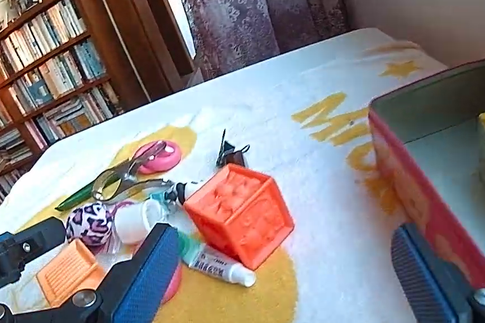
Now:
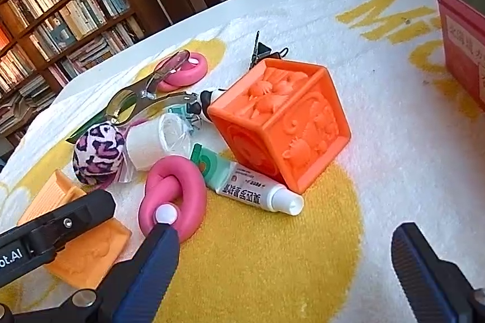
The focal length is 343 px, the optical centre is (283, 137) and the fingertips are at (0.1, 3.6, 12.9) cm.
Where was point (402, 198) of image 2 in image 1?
[328, 275]
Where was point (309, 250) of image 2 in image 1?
[259, 311]
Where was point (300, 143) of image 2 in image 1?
[253, 232]
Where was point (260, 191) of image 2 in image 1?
[223, 267]
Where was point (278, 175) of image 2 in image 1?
[237, 256]
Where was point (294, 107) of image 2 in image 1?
[249, 207]
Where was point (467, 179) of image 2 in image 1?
[379, 261]
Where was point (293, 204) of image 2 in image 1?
[247, 278]
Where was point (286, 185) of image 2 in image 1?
[243, 264]
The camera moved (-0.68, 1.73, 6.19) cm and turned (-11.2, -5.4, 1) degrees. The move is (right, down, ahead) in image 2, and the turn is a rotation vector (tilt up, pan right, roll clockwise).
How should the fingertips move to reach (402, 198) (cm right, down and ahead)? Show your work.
Same point in image 1: (328, 275)
Lens distortion: small
With the camera's turn undone = (328, 275) rotated by (11.2, 5.4, -1) degrees = (360, 202)
Parallax in x = 360 - 402 = -42 px
Pixels from centre = 360 - 283 = 77 px
Depth = (focal length * move right - pixels from centre * move ahead) / parallax = (343 * (-0.68) - 77 * 6.19) / (-42) = (-233.24 - 476.63) / (-42) = -709.87 / (-42) = 16.9 cm
Right of the camera: about 6.2 cm
Down from the camera: about 3.2 cm
Offset = (right, down, depth) - fingertips = (6.2, 3.2, 16.9) - (0.1, 3.6, 12.9) = (6.1, -0.4, 4.0) cm
Between the fingers? no
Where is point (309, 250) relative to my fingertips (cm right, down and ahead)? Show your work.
Same point in image 1: (259, 311)
Lens distortion: too large to triangulate
Depth: about 15.8 cm
Right of the camera: about 1.3 cm
Down from the camera: about 5.4 cm
Offset = (right, down, depth) - fingertips = (1.3, 5.4, 15.8) - (0.1, 3.6, 12.9) = (1.2, 1.8, 2.9) cm
Between the fingers? no
